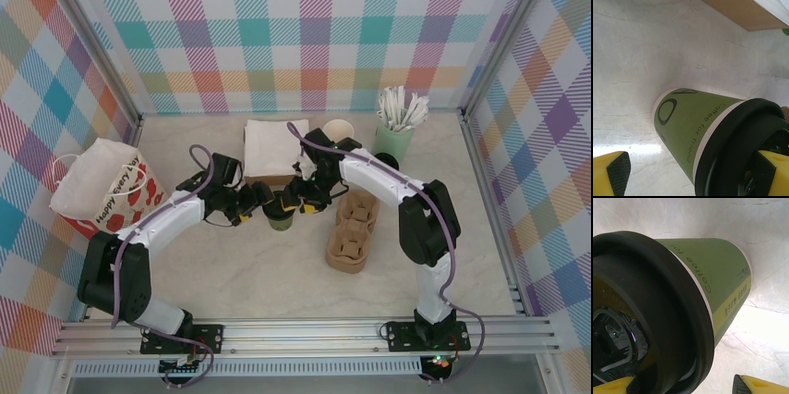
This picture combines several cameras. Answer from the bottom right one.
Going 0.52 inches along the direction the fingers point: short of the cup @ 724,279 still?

Yes.

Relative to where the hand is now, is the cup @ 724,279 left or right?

right

